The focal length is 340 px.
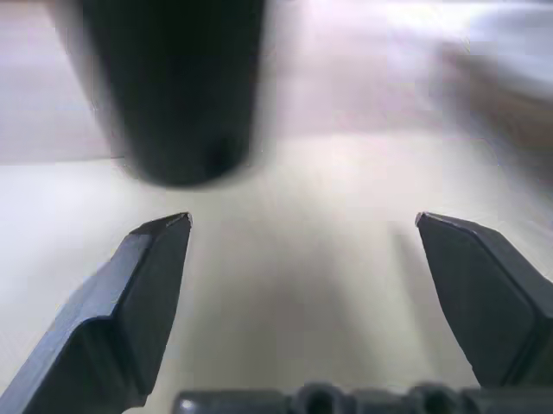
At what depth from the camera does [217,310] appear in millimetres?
89

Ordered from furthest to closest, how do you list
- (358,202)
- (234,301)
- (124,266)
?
1. (358,202)
2. (234,301)
3. (124,266)

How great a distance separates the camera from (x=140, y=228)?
0.086 meters

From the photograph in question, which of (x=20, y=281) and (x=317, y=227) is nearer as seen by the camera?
(x=20, y=281)

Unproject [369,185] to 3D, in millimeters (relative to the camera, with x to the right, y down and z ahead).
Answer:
(35, -8, 129)

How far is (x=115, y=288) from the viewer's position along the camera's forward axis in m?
0.064

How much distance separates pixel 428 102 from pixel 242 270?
0.133 meters

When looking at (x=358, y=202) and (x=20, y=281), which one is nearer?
(x=20, y=281)

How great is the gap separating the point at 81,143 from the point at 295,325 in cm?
10.5

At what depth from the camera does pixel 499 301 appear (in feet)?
0.221

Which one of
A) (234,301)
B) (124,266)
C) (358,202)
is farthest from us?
(358,202)

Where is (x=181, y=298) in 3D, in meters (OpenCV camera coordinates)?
(-0.025, 0.024, 0.089)

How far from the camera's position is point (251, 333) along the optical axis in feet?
0.283

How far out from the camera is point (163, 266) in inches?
3.17

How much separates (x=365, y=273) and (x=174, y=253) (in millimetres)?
56

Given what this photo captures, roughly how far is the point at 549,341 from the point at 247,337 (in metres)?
0.062

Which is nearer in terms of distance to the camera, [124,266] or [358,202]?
[124,266]

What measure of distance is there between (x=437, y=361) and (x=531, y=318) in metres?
0.031

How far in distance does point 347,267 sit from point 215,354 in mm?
46

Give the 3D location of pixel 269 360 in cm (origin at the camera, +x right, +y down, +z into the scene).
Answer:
(-0.1, 3.7, 8.2)

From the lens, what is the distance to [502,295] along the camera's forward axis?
67 millimetres

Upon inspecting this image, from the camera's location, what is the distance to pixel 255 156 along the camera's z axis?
13.5 centimetres

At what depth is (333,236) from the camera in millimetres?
112
